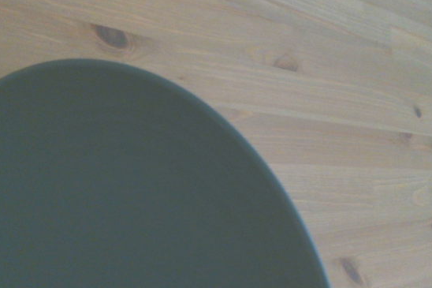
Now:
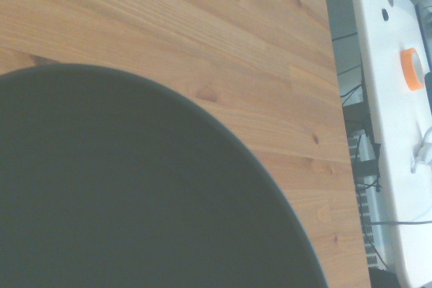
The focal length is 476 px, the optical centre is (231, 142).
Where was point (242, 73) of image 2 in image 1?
[330, 39]
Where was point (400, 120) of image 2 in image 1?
out of view
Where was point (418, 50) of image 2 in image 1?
out of view
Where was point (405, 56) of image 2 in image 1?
out of view
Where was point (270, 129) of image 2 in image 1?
[361, 101]
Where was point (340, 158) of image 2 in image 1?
out of view
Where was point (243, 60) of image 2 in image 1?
[334, 23]
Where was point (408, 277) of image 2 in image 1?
out of view
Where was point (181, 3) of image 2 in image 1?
out of view
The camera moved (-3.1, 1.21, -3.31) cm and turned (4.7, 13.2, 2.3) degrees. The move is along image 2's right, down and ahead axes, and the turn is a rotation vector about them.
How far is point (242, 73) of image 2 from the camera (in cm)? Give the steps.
Same point in image 1: (330, 39)
Lens distortion: small
With the camera's turn undone = (330, 39) rotated by (-4.7, -13.2, -2.3) degrees = (215, 79)
Parallax in x = 215 - 242 = -27 px
Pixels from centre = 215 - 231 = -16 px
Depth = (focal length · move right - pixels from centre · move ahead) / parallax = (476 · (-3.1) - (-16) · (-3.31)) / (-27) = (-1475.6 - 52.96) / (-27) = -1528.56 / (-27) = 56.6 cm
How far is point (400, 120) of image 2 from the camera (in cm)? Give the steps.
Same point in image 1: out of view, so can't triangulate
Depth ≈ 102.7 cm
